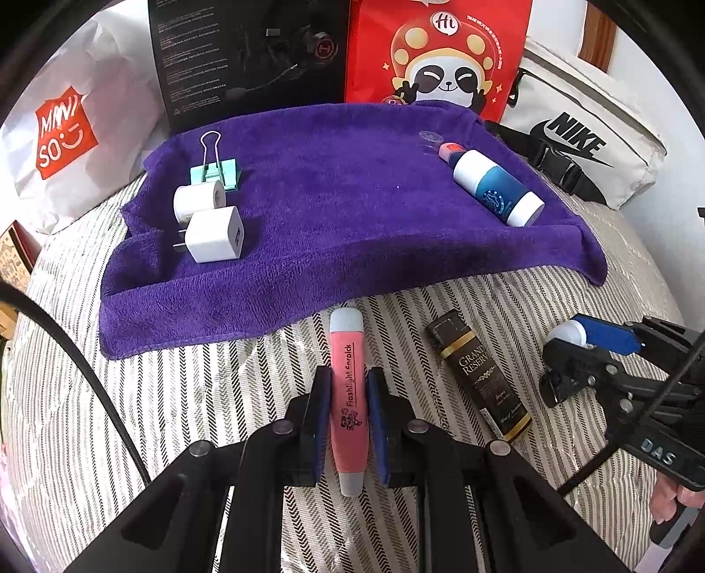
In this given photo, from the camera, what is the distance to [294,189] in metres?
0.190

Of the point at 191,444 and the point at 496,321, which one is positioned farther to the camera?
the point at 496,321

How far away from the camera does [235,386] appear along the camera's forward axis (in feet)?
0.398

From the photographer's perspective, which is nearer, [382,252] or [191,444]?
[191,444]

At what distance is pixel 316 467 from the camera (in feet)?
0.224

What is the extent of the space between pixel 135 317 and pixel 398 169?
0.222 meters

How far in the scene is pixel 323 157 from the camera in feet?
0.713

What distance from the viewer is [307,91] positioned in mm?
232

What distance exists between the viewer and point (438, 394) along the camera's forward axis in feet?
0.407

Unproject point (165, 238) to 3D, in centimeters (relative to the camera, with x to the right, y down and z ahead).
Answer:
(-12.0, -4.5, 14.5)

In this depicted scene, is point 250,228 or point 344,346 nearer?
point 344,346

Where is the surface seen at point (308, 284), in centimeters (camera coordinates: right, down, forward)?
(-1.8, -1.0, 12.2)

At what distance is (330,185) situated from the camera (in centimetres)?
19.4

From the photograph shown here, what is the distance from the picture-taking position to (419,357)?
0.438ft

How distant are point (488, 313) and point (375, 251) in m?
0.084

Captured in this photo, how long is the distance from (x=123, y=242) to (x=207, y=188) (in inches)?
2.61

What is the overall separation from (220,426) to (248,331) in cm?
5.0
